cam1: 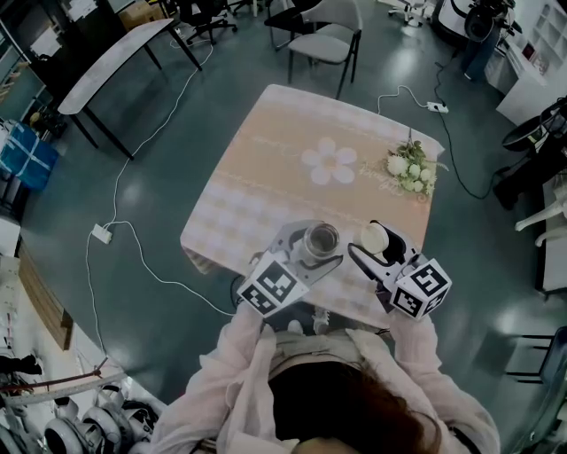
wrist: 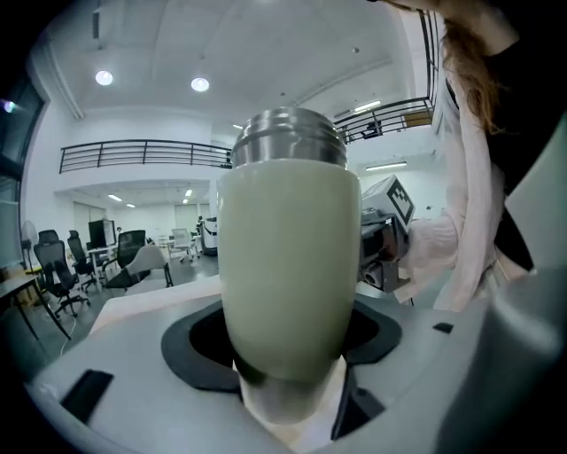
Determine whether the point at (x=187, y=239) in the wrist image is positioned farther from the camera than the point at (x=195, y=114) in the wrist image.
Nope
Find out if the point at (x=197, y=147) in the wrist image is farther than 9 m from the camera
Nope
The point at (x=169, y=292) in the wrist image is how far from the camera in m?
About 0.39 m
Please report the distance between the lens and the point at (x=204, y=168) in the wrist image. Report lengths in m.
About 3.91 m
